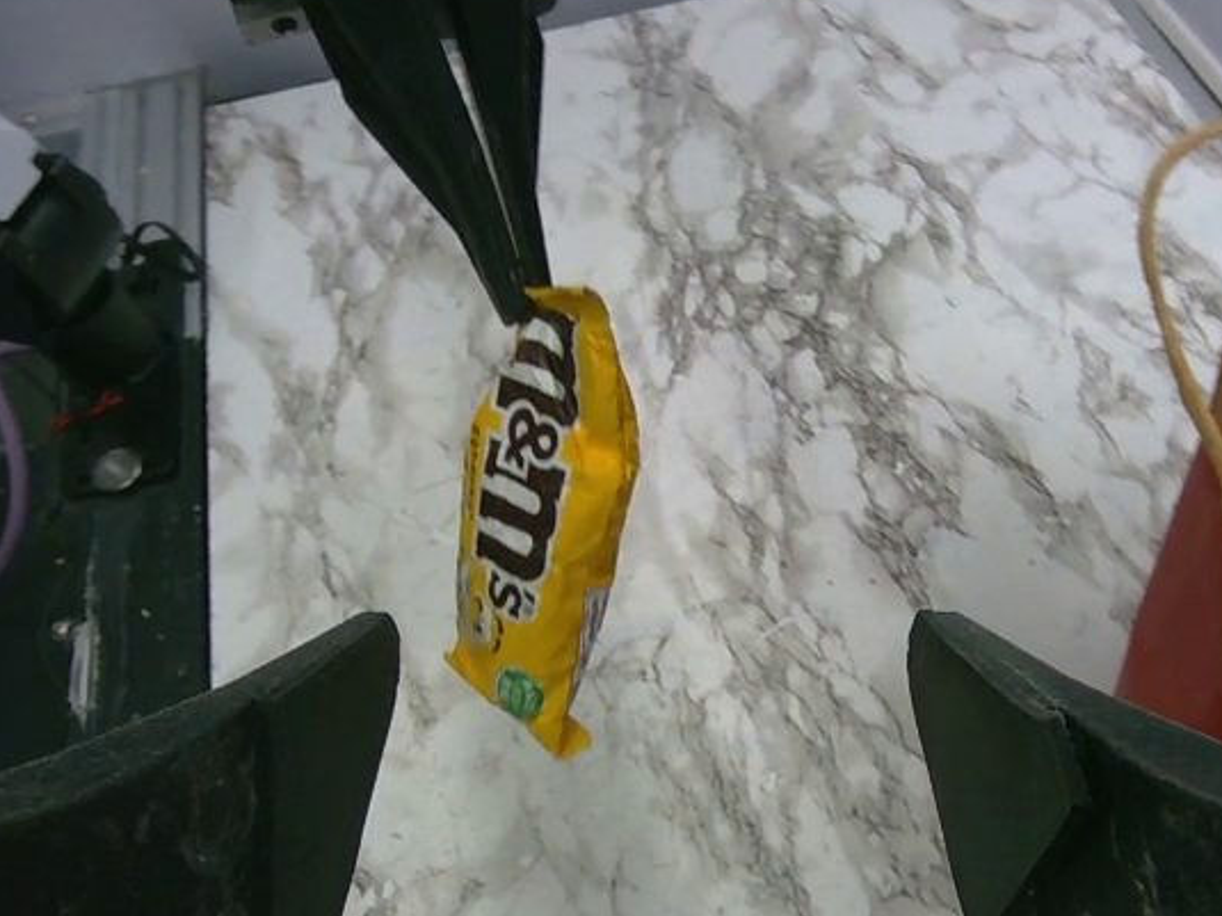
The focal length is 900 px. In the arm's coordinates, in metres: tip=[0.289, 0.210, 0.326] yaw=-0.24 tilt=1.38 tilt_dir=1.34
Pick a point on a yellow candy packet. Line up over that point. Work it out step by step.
Yellow candy packet: pixel (556, 428)
Where the gripper would land: (706, 872)
Offset right in the picture ~ -0.027 m
Offset up in the picture ~ 0.063 m
Picture right, in the arm's axes = (cos(yaw), sin(yaw)) = (cos(-0.24), sin(-0.24)) = (0.971, -0.238)
Picture up, in the arm's axes = (-sin(yaw), cos(yaw)) = (0.238, 0.971)
Move = offset right * picture right + offset up * picture up = -0.027 * (0.971, -0.238) + 0.063 * (0.238, 0.971) = (-0.011, 0.068) m
New position = tip + move = (0.289, 0.210) + (-0.011, 0.068) = (0.278, 0.278) m
Distance to move = sqrt((-0.011)**2 + 0.068**2) = 0.069 m
Lined up before the move (within 0.02 m)? 0.069 >= 0.02, so no
